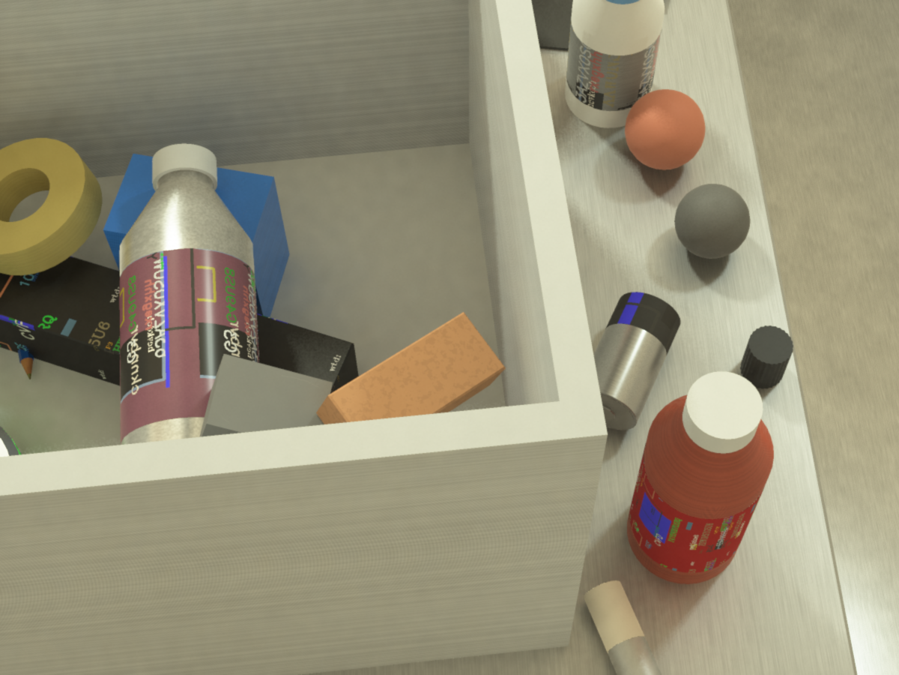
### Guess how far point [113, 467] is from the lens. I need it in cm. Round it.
46

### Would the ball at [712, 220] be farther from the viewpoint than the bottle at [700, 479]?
Yes

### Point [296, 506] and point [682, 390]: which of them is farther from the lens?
point [682, 390]

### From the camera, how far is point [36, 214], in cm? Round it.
70

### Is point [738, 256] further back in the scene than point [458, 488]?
Yes

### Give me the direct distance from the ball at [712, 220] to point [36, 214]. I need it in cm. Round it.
33

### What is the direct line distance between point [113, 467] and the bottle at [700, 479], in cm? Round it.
24

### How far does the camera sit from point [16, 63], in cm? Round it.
70

